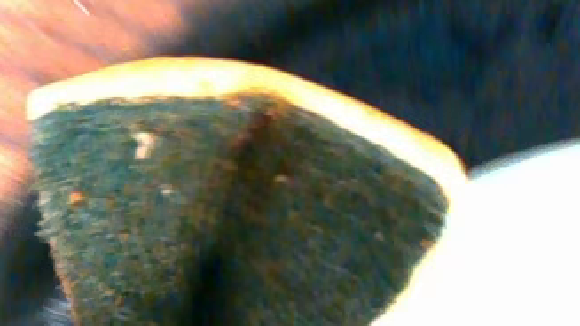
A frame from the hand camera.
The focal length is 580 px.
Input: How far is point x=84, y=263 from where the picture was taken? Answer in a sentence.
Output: In this image, the depth of point x=84, y=263 is roughly 6.5 cm.
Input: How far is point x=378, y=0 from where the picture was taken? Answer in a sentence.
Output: In this image, the depth of point x=378, y=0 is roughly 14.1 cm.
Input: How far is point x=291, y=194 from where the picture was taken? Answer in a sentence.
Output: In this image, the depth of point x=291, y=194 is roughly 7.0 cm.
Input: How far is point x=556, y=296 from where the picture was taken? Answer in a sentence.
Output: In this image, the depth of point x=556, y=296 is roughly 14.3 cm.
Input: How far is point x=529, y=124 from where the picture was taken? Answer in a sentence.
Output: In this image, the depth of point x=529, y=124 is roughly 14.2 cm.
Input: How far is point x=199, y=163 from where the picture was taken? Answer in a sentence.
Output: In this image, the depth of point x=199, y=163 is roughly 6.8 cm.
